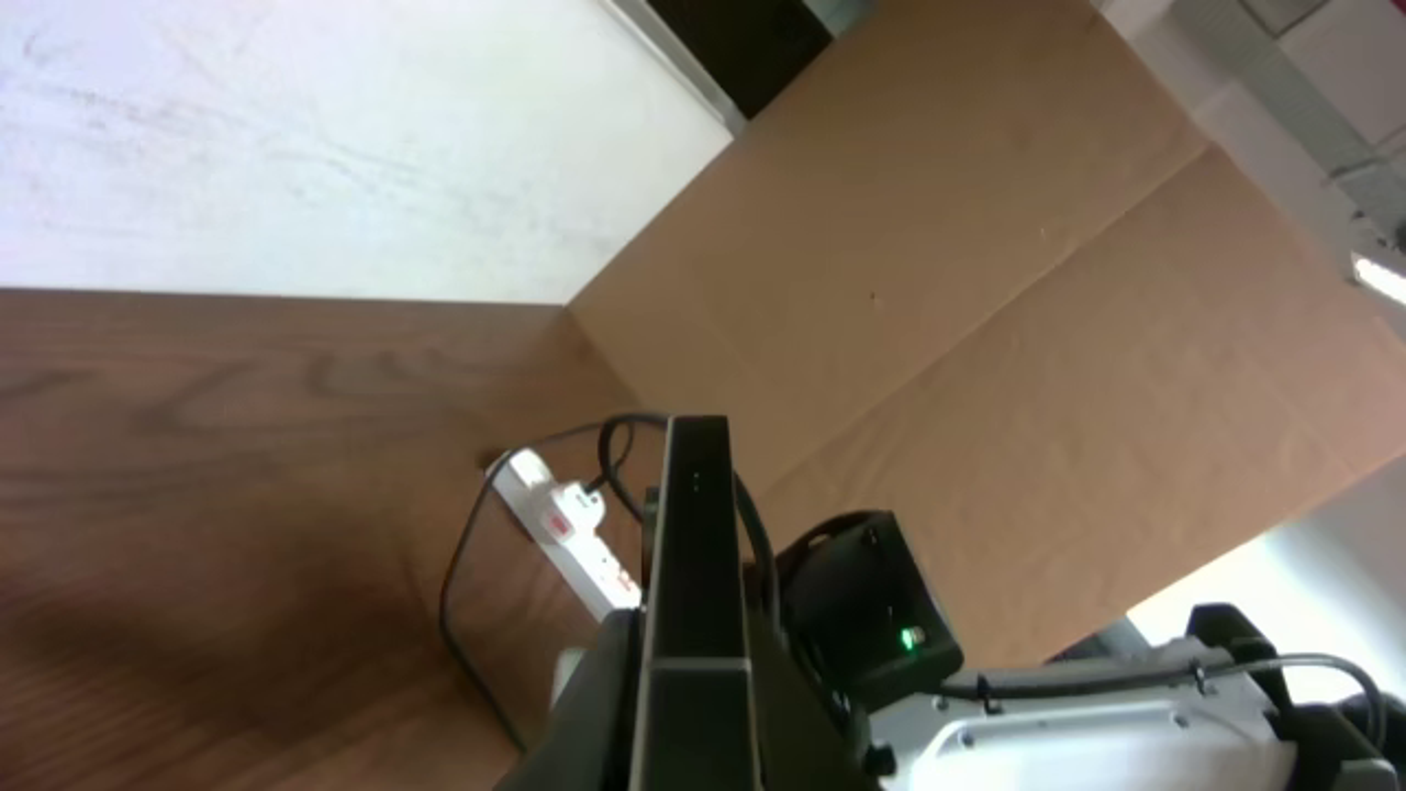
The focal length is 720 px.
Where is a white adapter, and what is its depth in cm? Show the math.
Position in the image: (559, 513)
Edges: (546, 552), (603, 507)
Size in pixels = √((603 - 546)² + (552 - 507)²) = 73 px
Actual size ≈ 6.6 cm
Distance from the camera = focal length × actual size / size in pixels = 720 × 6.6 / 73 = 65.1 cm
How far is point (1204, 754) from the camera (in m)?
0.293
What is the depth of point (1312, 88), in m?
2.812
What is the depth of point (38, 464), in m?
0.369
